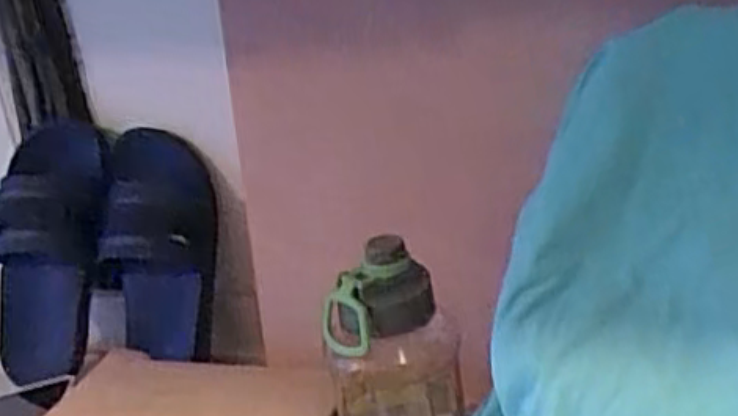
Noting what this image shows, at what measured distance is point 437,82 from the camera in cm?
85.3

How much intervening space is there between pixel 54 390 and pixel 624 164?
25.48 inches

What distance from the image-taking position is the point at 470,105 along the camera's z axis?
34.27 inches

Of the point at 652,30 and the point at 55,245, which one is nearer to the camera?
the point at 652,30

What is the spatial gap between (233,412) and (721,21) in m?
0.543

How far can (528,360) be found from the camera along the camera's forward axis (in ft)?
2.261

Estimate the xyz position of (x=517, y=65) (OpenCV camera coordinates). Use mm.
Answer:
(132, -127, 859)

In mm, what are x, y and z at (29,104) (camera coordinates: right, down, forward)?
(-376, -115, 1097)

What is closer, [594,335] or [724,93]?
[594,335]

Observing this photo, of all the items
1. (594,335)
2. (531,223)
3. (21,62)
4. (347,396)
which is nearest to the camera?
(594,335)

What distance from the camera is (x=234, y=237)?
110.0cm

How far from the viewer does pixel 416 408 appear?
2.866 feet

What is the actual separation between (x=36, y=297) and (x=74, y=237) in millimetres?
86

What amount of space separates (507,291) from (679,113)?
0.656 ft

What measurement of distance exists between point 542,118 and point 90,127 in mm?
497

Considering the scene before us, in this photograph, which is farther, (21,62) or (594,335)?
(21,62)

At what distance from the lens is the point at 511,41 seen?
836 millimetres

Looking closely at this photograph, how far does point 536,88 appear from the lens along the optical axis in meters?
0.875

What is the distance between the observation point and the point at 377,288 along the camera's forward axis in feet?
2.528

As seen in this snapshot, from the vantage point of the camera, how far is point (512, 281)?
0.733 meters

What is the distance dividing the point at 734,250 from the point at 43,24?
0.722 metres

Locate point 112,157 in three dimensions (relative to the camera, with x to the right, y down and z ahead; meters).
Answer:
(-0.281, -0.055, 1.082)

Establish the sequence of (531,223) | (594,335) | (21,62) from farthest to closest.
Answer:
(21,62), (531,223), (594,335)
